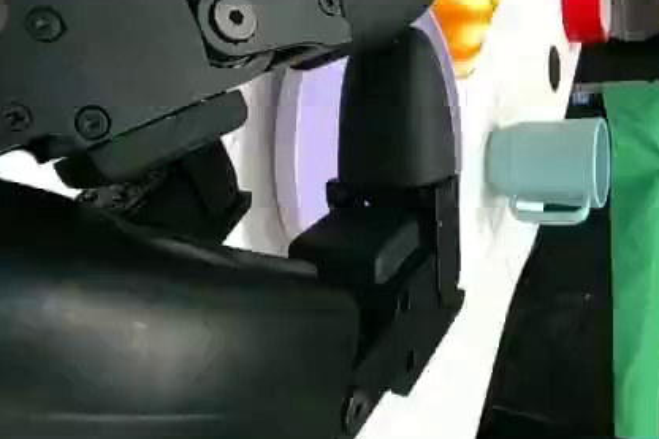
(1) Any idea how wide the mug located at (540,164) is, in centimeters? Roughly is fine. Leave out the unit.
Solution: 11
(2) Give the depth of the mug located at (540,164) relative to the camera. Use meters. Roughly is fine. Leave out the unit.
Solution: 0.53
